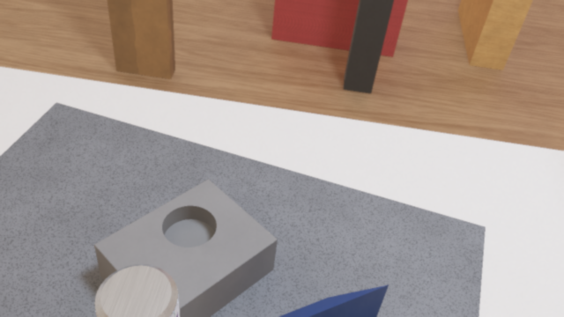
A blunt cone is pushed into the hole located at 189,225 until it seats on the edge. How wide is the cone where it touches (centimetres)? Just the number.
5

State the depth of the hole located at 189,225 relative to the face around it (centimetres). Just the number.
2

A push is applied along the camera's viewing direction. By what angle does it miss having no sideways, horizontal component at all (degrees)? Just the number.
47

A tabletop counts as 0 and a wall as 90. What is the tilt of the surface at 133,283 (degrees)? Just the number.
0

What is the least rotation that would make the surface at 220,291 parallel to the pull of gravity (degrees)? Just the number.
0

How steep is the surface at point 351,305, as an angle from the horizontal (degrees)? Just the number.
90

